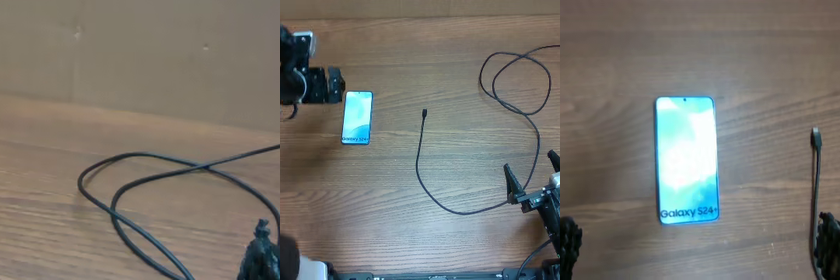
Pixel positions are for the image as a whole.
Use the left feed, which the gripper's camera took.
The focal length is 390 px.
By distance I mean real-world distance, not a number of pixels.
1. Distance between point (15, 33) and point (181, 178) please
14.0 inches
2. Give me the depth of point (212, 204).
17.9 inches
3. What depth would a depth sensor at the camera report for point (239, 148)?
22.7 inches
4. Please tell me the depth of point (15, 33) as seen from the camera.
24.2 inches
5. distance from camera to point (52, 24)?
23.7 inches
